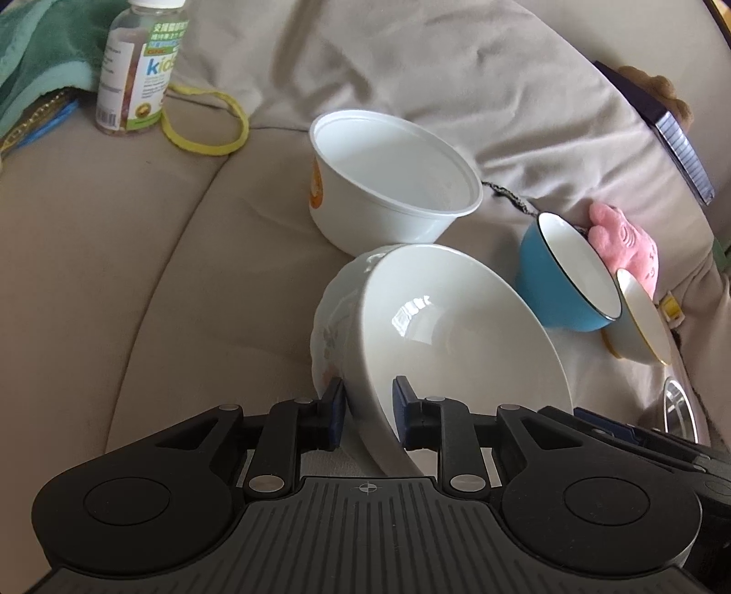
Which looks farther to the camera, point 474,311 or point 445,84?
point 445,84

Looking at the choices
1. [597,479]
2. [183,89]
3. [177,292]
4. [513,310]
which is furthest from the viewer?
[183,89]

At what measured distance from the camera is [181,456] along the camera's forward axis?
6.3 centimetres

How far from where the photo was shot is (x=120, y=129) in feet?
0.819

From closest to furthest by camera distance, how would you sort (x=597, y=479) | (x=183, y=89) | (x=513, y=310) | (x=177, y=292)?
(x=597, y=479), (x=513, y=310), (x=177, y=292), (x=183, y=89)

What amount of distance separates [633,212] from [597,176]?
0.157 m

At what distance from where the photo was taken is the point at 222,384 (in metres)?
0.188

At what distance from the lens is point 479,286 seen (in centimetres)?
19.4

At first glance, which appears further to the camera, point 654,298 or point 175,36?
point 654,298

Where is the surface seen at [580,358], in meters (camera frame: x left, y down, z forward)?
(-0.244, 0.066, 0.332)

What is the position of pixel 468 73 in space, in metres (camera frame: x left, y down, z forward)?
(-0.135, -0.303, 0.369)

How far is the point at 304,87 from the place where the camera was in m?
0.395

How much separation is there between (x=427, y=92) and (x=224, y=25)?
0.291 m

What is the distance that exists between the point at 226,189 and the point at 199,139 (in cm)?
9.0

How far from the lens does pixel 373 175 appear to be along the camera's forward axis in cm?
30.3

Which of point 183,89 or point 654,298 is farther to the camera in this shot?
point 654,298

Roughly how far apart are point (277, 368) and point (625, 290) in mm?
467

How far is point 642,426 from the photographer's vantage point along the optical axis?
31.4 cm

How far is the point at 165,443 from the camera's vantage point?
6.9 centimetres

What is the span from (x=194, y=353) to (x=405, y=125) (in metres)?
0.266

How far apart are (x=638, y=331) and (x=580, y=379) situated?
10.1 centimetres

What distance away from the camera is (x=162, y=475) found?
56mm

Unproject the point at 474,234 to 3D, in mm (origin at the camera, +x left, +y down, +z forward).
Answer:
(-117, -72, 353)
